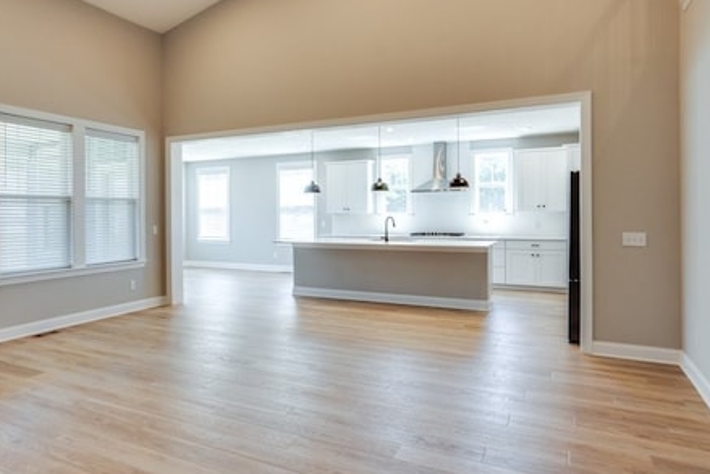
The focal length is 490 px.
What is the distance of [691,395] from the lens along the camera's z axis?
3844 mm

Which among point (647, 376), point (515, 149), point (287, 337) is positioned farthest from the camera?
point (515, 149)

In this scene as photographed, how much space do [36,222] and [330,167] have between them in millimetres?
6128

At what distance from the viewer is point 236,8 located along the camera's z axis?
19.8 ft

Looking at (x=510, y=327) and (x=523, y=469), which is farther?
(x=510, y=327)

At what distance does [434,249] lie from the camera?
6793 mm

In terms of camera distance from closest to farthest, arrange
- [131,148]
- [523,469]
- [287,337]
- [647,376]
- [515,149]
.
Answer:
[523,469] → [647,376] → [287,337] → [131,148] → [515,149]

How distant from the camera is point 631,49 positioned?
443cm

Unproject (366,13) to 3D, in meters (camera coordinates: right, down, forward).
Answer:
(0.12, -2.49, 5.38)

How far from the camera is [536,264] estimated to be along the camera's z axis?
327 inches

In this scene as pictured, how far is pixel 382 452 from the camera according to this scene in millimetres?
2790

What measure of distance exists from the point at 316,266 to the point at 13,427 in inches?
200

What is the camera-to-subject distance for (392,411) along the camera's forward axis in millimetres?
3333

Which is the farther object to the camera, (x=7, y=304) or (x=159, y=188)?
(x=159, y=188)

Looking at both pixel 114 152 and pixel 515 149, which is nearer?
pixel 114 152

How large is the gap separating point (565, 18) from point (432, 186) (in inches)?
185

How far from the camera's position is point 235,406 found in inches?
131

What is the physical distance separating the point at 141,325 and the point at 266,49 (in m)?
3.63

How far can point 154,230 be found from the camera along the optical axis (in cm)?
664

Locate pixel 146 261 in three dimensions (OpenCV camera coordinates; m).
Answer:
(-2.86, 0.33, 6.53)

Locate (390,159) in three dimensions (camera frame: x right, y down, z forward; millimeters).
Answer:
(681, -1577, 9975)

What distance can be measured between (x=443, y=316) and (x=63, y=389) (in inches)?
167

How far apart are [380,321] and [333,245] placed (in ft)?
5.76
